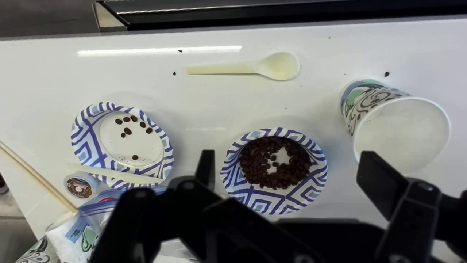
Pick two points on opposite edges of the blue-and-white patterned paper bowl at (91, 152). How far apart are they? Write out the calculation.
Actual span ≈ 14.5 cm
Edge pixels: (71, 128), (172, 147)
Span in pixels = √((172 - 71)² + (147 - 128)²) = 103 px
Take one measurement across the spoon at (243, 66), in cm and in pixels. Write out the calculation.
Actual span ≈ 14.5 cm
Edge pixels: (189, 66), (299, 66)
Span in pixels = 299 - 189 = 110 px
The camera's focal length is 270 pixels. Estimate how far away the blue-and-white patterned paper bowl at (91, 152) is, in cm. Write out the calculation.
Depth = focal length · actual span / span in pixels = 270 · 14.5 / 103 = 38.0 cm
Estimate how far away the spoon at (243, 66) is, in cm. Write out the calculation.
Depth = focal length · actual span / span in pixels = 270 · 14.5 / 110 = 35.6 cm
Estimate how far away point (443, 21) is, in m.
0.31
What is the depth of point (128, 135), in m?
0.42
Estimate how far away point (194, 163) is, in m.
0.43
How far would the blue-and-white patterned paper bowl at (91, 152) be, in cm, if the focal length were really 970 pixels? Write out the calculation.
Depth = focal length · actual span / span in pixels = 970 · 14.5 / 103 = 136.6 cm
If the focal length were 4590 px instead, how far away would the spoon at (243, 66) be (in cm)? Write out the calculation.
Depth = focal length · actual span / span in pixels = 4590 · 14.5 / 110 = 605.0 cm
